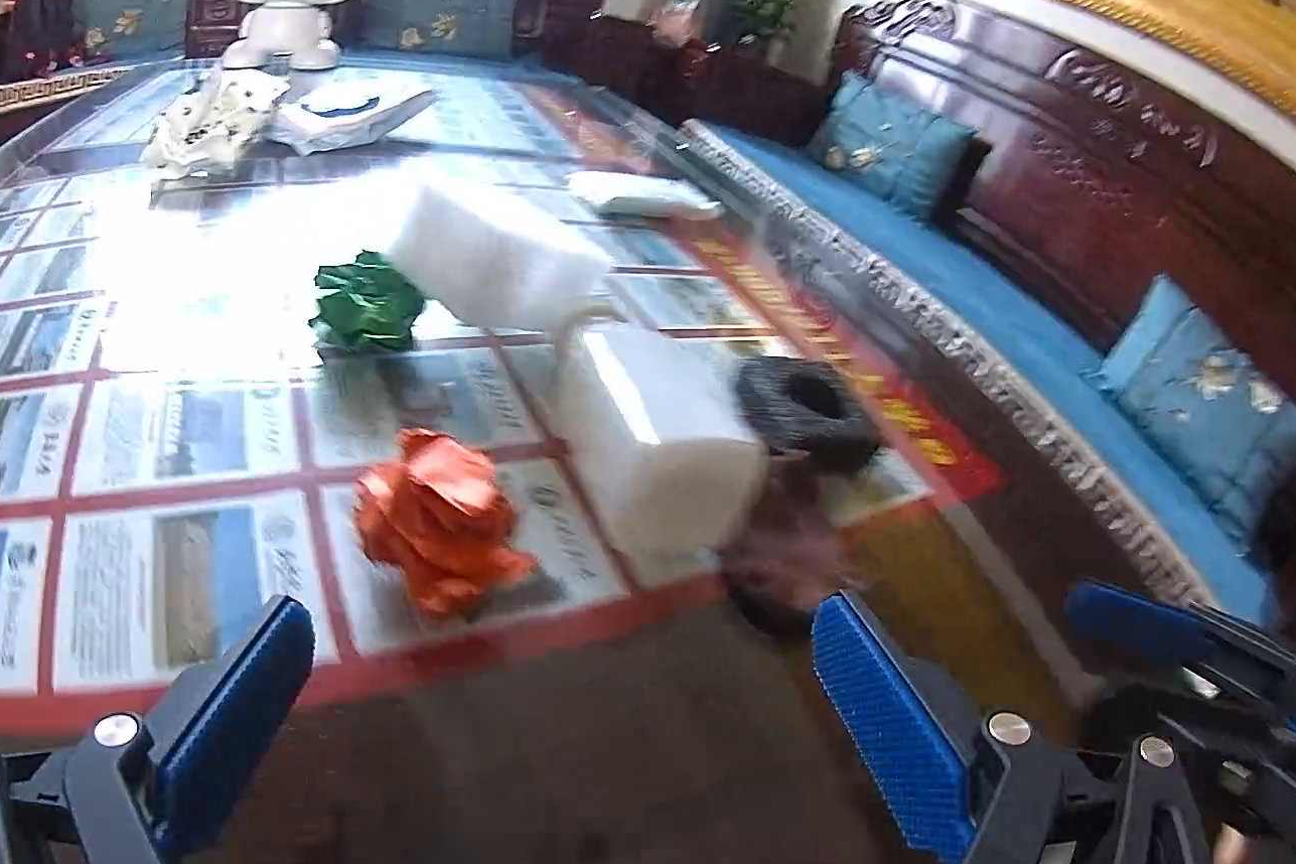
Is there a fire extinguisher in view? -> no
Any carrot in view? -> no
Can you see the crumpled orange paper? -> yes
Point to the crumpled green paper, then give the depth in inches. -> 368,305, 10.7 inches
